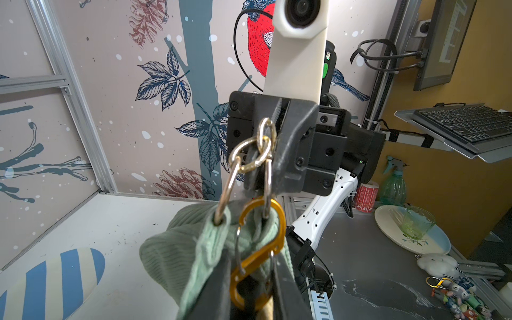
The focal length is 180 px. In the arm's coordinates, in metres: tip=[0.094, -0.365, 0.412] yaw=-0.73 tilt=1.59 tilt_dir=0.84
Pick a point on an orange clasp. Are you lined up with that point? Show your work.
Orange clasp: at (279, 230)
Spot straight below the gripper: (253, 257)
Gap right in the image: about 0.011 m
Gap up in the image: about -0.008 m, after correcting for the viewing angle (in raw pixels, the point is above the landing spot)
Image right, in the arm's axes = (cos(yaw), sin(yaw)) = (cos(-0.73), sin(-0.73)) = (0.745, -0.667)
Image up, in the arm's axes = (-sin(yaw), cos(yaw)) = (0.667, 0.745)
Move = gap right * image right + gap up * image up = 0.011 * (0.745, -0.667) + (-0.008) * (0.667, 0.745) = (0.003, -0.013) m
Goal = tip + move = (0.094, -0.365) + (0.003, -0.013) = (0.097, -0.378) m
Length of the move = sqrt(0.003^2 + (-0.013)^2) = 0.013 m
Lined up (within 0.02 m)? 0.013 < 0.02, so yes
